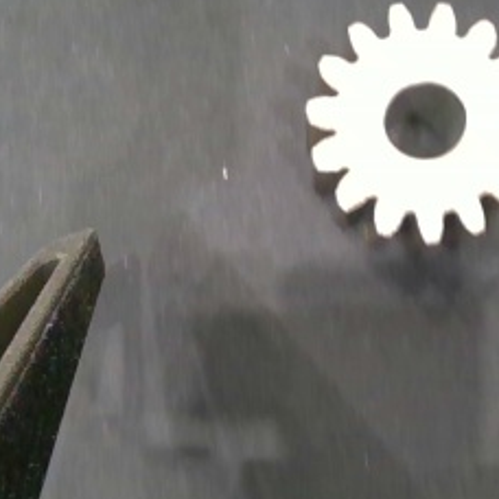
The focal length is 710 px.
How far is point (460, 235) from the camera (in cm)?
15.1
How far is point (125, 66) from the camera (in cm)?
15.0
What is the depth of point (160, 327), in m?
0.148
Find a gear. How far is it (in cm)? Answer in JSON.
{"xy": [425, 189], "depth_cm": 12.6}
